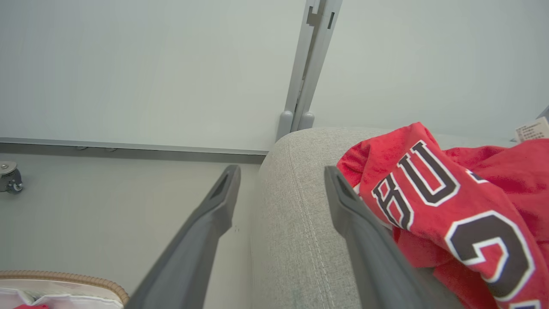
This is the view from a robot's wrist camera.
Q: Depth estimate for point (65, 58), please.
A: 18.2 inches
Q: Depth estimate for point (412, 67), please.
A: 22.8 inches
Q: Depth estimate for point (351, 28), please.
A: 19.8 inches
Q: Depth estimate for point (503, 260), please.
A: 4.2 inches
